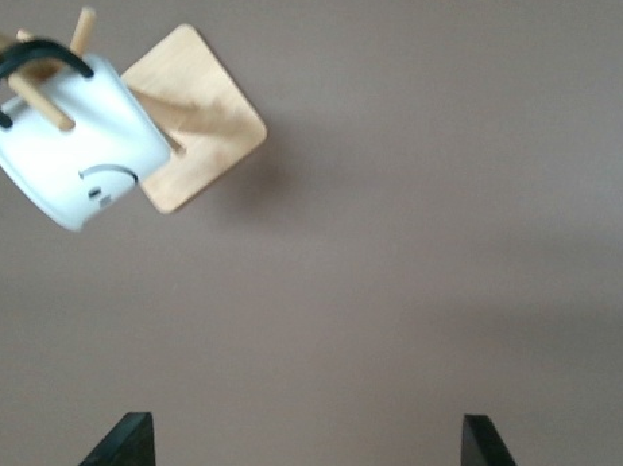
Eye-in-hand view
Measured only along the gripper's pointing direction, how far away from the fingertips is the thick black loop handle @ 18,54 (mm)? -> About 139 mm.
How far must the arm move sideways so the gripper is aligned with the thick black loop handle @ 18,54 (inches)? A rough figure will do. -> Maybe 7 in left.
